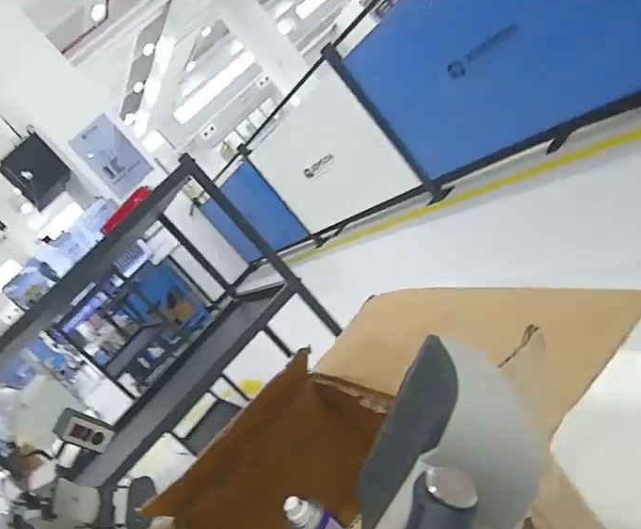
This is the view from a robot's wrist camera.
Under 1m from the camera, the spot at <542, 141>? Answer yes or no. Answer: no
Under 1.9m from the camera, the spot at <249, 307>? Answer yes or no. Answer: yes
Under 1.2m from the camera, the spot at <482, 196>? Answer yes or no. Answer: no
Under 1m from the camera, the spot at <617, 257>? Answer yes or no. Answer: no
Under 1m from the camera, the spot at <537, 197>? Answer yes or no. Answer: no
